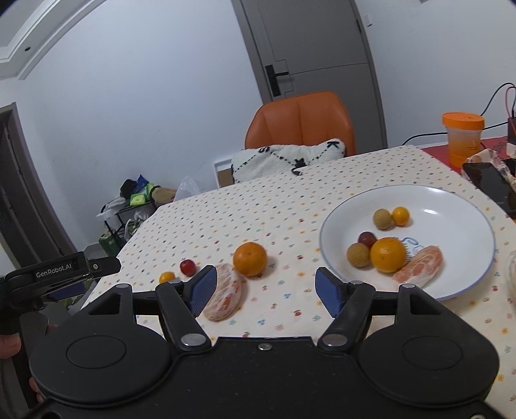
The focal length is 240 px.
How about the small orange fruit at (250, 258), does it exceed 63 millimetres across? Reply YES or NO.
NO

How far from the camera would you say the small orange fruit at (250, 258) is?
285 millimetres

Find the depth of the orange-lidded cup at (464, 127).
328 millimetres

